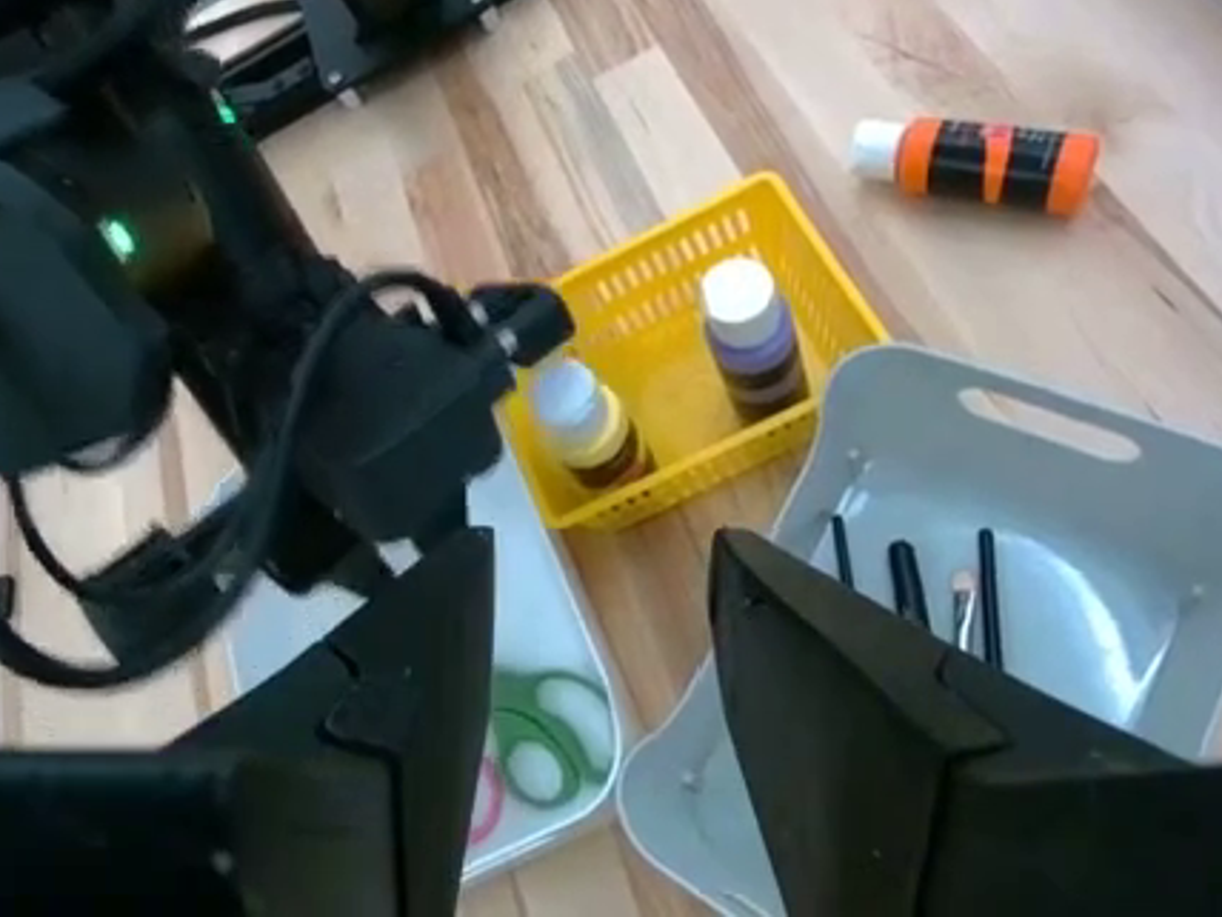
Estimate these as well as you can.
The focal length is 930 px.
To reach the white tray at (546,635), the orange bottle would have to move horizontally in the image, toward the left.
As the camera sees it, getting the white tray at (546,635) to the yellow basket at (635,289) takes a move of 4.2 centimeters to the right, 15.6 centimeters up and 2.6 centimeters forward.
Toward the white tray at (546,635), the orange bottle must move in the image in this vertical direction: down.
